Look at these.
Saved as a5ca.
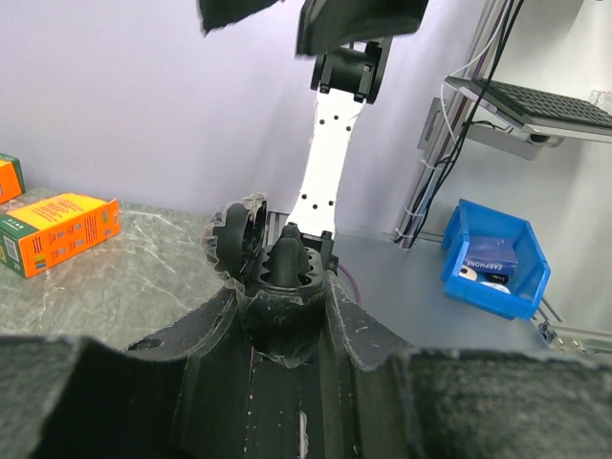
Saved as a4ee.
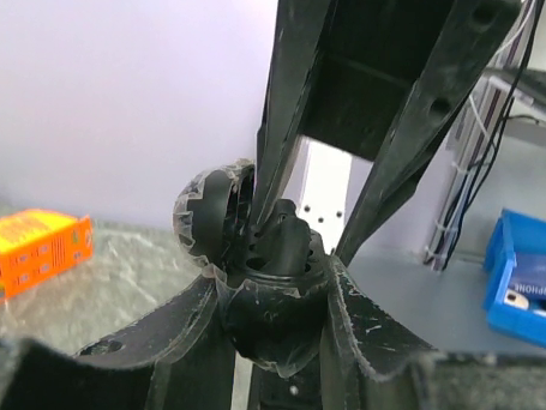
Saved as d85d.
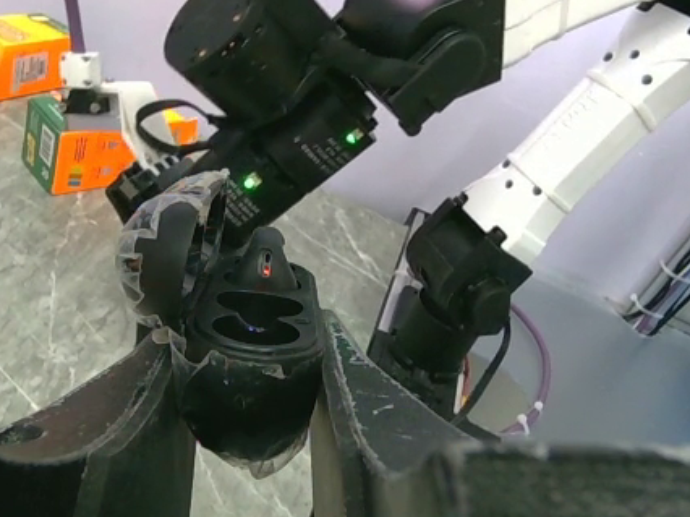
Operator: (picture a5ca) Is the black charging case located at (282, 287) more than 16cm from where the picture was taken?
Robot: No.
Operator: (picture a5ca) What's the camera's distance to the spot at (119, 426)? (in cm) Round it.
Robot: About 3cm from the camera.
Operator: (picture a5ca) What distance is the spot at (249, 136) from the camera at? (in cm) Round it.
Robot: Around 73cm.
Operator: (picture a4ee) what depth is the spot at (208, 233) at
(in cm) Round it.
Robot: Roughly 10cm.
